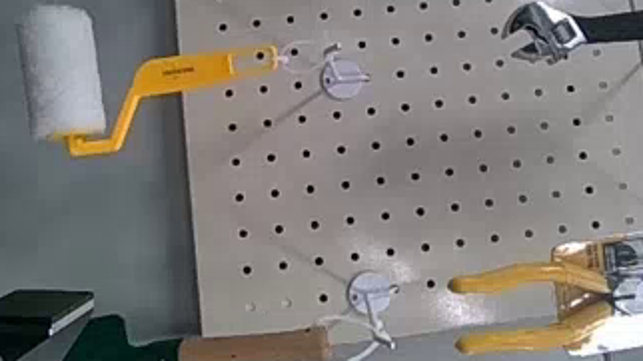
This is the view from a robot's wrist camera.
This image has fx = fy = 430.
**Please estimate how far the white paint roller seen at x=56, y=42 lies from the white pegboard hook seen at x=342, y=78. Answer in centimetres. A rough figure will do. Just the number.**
21

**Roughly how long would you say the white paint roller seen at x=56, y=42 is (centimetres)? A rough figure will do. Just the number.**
8

